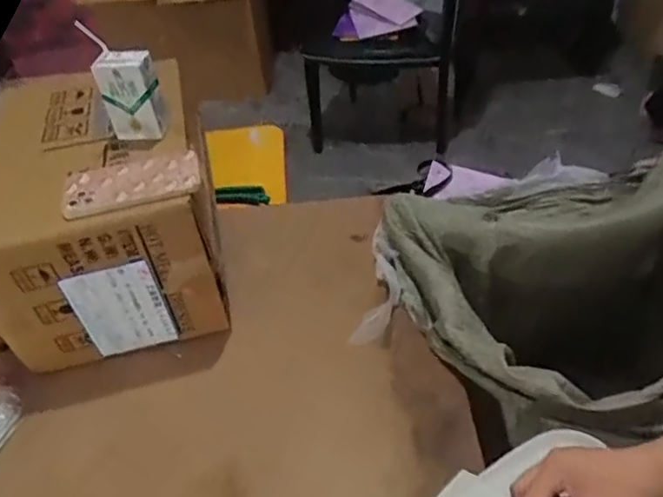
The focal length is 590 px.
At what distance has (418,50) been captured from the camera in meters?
1.75

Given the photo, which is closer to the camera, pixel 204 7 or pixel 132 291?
pixel 132 291

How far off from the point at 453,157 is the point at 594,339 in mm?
1358

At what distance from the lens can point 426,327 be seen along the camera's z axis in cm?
79.5

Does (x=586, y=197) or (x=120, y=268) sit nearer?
(x=120, y=268)

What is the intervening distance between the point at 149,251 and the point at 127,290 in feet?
0.22

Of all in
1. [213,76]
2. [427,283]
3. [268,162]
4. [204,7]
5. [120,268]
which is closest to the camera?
[120,268]

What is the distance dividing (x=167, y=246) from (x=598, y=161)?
1.86 m

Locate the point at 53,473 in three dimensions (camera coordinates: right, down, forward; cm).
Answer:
(-32.5, 26.4, 69.2)

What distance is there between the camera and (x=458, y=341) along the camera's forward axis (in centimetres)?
72.6

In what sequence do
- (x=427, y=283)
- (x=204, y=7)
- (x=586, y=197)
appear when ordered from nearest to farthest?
(x=427, y=283), (x=586, y=197), (x=204, y=7)

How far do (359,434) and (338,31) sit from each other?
4.386ft

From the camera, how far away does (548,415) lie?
0.69m

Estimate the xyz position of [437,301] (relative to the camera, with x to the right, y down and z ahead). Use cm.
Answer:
(13.8, 7.0, 77.1)

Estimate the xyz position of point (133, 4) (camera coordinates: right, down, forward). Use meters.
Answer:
(-0.655, -0.806, 1.955)

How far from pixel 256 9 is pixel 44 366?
1606 millimetres

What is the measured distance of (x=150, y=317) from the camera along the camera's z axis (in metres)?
0.78

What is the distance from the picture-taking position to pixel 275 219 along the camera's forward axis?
3.310ft

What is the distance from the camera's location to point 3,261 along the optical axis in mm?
662

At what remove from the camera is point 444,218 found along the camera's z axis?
851 mm

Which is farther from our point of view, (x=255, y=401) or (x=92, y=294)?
(x=255, y=401)

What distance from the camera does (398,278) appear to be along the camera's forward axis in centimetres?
85.7

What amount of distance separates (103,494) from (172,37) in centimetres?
170.0
